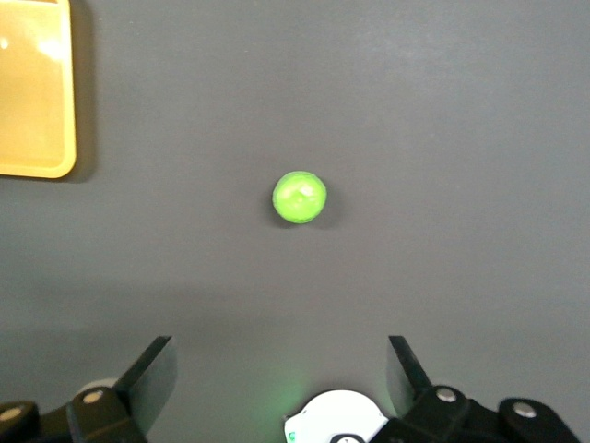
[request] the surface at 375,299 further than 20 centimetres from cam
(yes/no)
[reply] yes
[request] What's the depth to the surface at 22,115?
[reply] roughly 52.0 centimetres
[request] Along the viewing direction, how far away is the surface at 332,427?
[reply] roughly 52.6 centimetres
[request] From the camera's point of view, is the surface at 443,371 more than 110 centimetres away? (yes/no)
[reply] no
